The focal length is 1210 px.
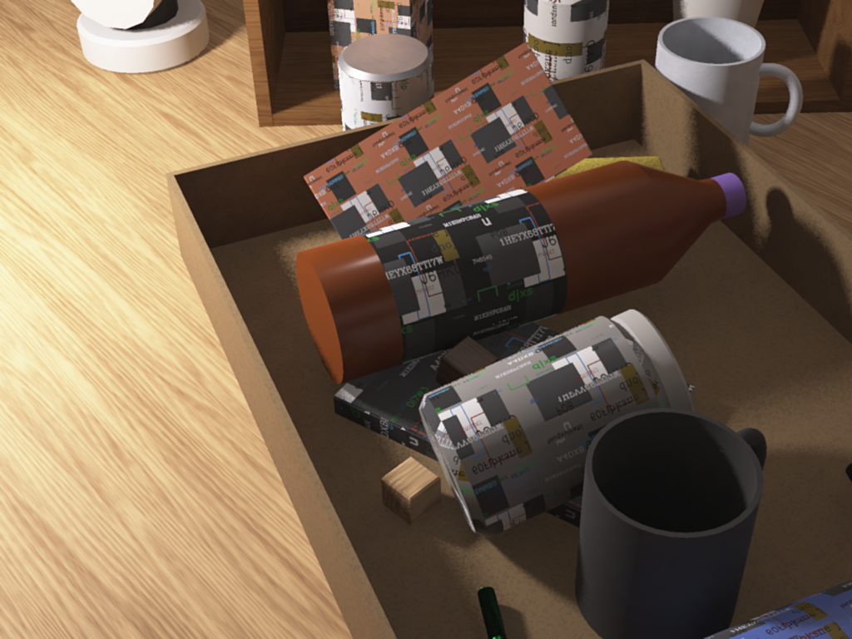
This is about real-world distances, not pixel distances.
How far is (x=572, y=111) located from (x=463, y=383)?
0.385m

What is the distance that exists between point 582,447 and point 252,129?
0.531 metres

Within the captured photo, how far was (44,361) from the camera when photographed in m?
0.840

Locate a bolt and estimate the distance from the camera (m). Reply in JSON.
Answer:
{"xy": [491, 613], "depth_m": 0.653}

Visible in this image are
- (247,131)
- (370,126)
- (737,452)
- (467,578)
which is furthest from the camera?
(247,131)

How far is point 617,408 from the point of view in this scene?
65.8cm

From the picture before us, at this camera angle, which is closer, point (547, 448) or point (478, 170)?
point (547, 448)

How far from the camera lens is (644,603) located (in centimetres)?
61.5

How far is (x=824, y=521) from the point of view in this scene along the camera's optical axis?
71.2 cm

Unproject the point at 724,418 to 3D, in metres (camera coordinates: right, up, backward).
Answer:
(0.191, -0.064, -0.778)

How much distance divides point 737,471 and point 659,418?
4.8 centimetres

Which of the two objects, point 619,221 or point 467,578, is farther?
point 619,221

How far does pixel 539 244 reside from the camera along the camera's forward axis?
770mm

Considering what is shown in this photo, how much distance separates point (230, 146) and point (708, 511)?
0.560 m

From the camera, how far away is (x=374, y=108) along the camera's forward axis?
3.051 ft

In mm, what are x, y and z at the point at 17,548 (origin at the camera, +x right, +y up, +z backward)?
(-240, -135, -714)

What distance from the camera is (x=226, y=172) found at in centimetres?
89.6

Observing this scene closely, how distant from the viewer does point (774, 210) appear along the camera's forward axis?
2.863 feet
